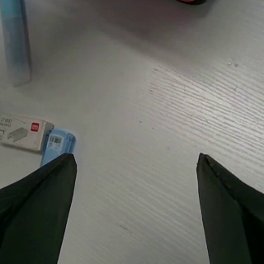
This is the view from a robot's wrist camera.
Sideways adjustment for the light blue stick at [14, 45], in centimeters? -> 13.9 to the left
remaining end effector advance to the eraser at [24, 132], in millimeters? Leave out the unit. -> 112
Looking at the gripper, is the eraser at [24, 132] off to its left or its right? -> left
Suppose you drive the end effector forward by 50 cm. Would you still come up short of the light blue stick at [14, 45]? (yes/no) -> no
